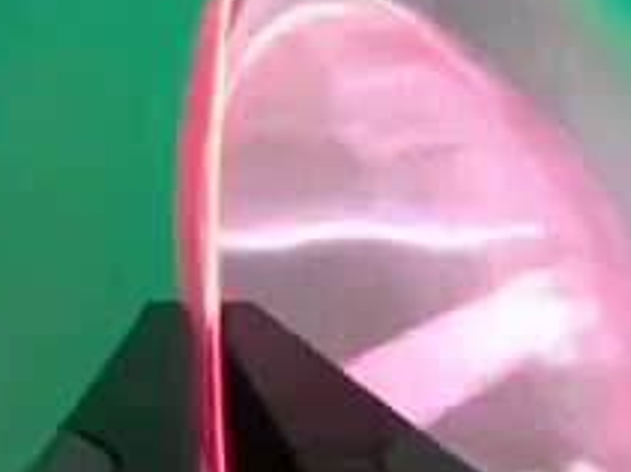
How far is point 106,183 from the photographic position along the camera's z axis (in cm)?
26.5

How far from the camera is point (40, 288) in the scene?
0.796 feet

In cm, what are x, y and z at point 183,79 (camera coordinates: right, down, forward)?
(-4.1, -4.8, 29.6)

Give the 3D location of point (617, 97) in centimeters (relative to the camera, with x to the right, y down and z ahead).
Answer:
(12.4, -6.0, 44.5)

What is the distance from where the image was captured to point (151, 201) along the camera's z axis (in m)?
0.273

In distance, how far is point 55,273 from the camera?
0.809ft

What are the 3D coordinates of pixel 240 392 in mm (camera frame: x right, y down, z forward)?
(-7, 14, 87)

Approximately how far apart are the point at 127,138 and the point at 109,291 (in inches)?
1.85

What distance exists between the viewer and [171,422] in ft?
0.246

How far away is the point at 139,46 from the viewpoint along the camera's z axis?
0.288 meters

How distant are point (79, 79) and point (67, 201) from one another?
0.039m

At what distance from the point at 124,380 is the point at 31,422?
16.1 centimetres

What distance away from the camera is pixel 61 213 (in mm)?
253

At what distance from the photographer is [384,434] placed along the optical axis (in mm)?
76

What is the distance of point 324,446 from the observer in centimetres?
7.4
